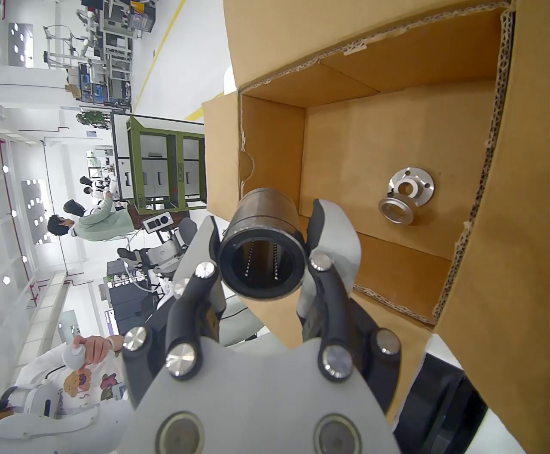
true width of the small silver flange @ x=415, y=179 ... 40 mm
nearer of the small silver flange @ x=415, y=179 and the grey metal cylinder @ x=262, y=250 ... the grey metal cylinder
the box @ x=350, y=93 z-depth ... 301 mm
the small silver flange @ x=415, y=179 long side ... 57 mm
